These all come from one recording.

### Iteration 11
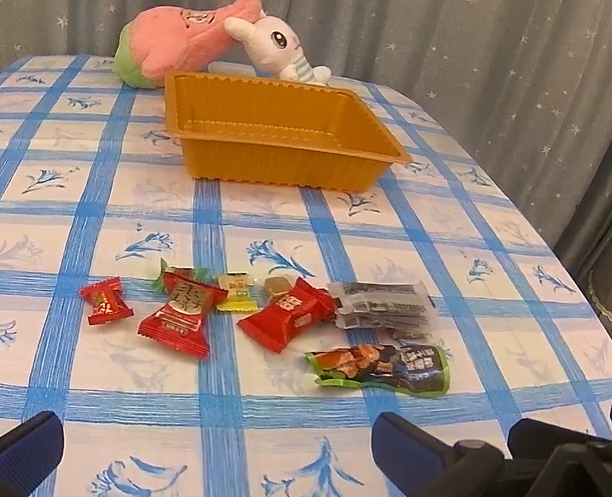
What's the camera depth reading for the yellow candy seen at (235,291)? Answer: about 36.5 centimetres
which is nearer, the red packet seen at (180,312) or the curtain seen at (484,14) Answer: the red packet
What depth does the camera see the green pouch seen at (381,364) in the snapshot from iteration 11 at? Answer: about 32.9 centimetres

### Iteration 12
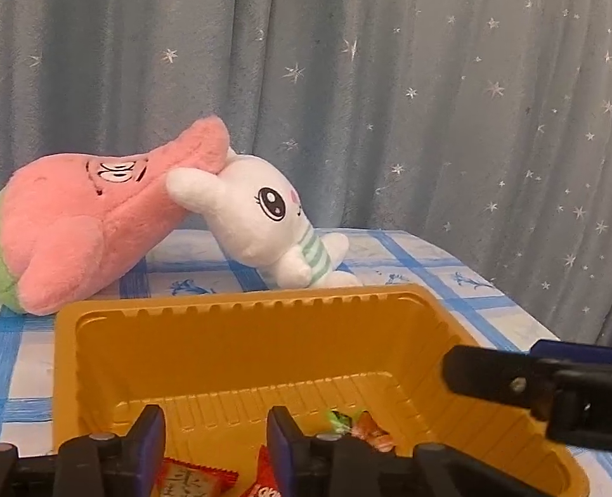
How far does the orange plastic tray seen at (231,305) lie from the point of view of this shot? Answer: about 29.5 centimetres
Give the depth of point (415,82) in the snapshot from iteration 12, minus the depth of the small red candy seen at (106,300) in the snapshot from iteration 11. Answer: 38.7 centimetres
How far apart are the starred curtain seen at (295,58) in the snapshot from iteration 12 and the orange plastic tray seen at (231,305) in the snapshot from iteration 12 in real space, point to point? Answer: about 42.2 centimetres
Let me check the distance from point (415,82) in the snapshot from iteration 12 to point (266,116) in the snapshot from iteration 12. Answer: about 25.4 centimetres
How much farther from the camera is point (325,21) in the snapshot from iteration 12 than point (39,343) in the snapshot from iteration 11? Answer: 28.5 centimetres
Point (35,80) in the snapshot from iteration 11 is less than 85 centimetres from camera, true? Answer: yes
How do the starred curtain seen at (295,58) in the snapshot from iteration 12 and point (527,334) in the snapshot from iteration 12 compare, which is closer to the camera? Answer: point (527,334) in the snapshot from iteration 12
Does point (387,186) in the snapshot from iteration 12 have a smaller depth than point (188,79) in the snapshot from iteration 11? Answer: no
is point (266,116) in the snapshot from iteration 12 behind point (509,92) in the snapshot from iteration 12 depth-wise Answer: no
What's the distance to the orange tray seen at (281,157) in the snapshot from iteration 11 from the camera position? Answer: about 48.7 centimetres
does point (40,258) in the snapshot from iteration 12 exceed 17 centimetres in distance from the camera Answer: yes
